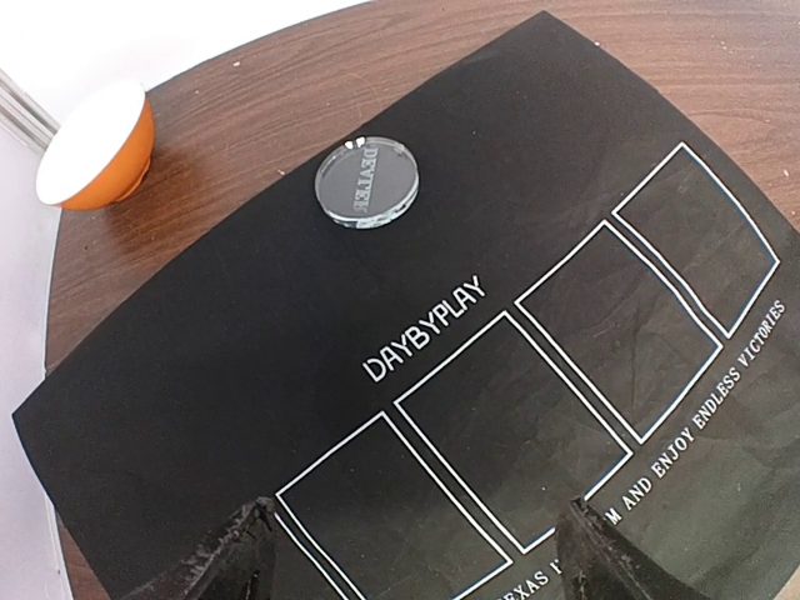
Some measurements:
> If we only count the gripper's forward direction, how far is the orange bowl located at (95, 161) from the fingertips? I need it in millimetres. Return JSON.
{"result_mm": 181}
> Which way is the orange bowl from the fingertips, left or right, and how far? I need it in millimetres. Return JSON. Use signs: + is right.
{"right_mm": -226}
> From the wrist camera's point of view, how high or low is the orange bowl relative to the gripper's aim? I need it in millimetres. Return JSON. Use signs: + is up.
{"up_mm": 88}
